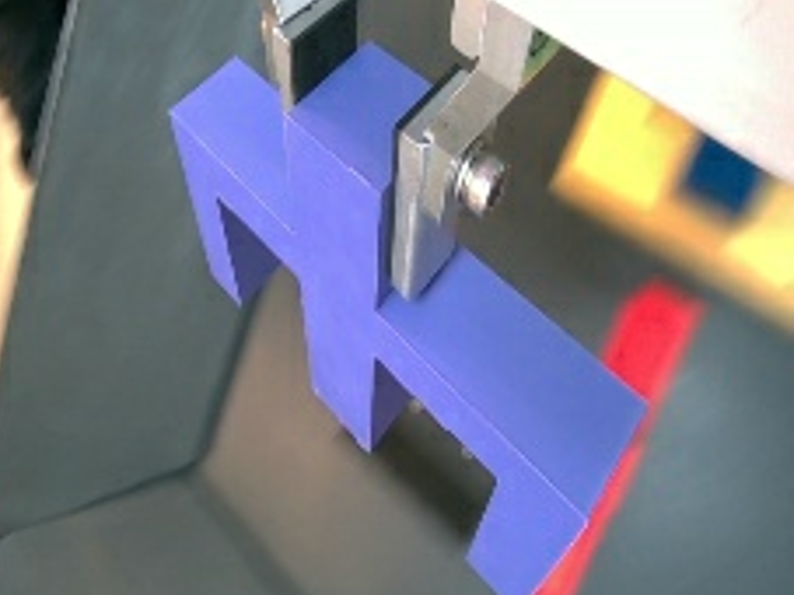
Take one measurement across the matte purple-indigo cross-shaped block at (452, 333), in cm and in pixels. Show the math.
Real span ≈ 15.2 cm
Edges: (224, 69), (595, 498)
Span in the image = √((595 − 224)² + (498 − 69)²) = 567 px
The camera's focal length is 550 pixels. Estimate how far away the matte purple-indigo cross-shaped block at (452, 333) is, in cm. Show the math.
Depth = focal length × real span ÷ span in the image = 550 × 15.2 ÷ 567 = 14.7 cm
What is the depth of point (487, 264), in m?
0.426
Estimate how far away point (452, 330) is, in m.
0.142
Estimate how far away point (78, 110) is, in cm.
47.0
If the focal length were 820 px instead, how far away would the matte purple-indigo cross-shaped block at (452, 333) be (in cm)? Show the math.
Depth = focal length × real span ÷ span in the image = 820 × 15.2 ÷ 567 = 22.0 cm
